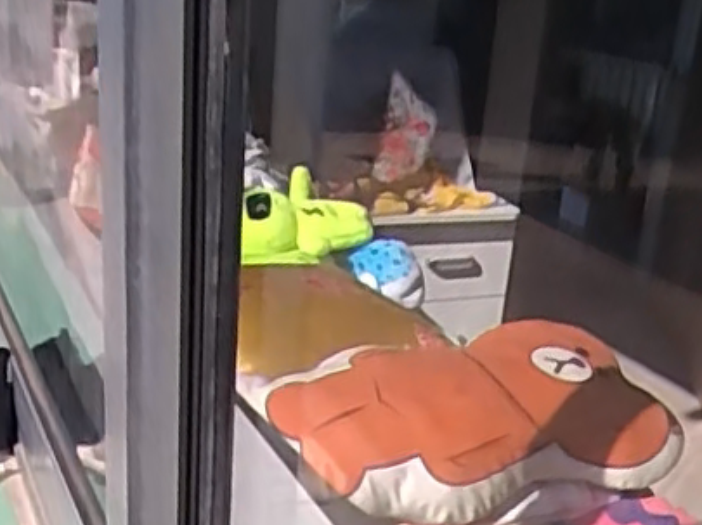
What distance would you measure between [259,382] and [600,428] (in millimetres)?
366

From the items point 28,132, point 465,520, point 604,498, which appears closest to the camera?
point 465,520

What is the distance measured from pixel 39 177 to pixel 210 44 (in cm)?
129.0

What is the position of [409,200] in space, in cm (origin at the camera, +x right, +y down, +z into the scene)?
(13.6, -14.1, 226.9)

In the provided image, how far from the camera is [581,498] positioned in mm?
1074

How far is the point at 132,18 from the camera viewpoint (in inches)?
19.94

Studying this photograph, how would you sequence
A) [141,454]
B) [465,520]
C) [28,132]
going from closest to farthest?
[141,454], [465,520], [28,132]

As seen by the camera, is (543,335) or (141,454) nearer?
(141,454)

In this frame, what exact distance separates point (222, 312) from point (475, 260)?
1949 millimetres

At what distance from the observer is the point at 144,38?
533 mm

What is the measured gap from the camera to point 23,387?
0.823 m

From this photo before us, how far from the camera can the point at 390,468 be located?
92.0 centimetres

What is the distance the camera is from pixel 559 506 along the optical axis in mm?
1050

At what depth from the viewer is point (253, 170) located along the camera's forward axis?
1657mm

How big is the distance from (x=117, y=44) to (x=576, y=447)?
2.176 feet

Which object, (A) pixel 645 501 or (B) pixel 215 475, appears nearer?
(B) pixel 215 475

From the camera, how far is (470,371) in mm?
1039

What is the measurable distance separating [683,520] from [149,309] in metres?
0.781

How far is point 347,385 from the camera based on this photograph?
40.52 inches

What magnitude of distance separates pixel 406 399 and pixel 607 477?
241 millimetres

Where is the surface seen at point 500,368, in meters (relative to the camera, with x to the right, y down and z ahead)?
(0.161, 0.114, 1.054)

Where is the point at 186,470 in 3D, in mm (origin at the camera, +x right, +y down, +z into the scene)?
(-83, 105, 494)

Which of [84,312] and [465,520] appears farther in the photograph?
[84,312]
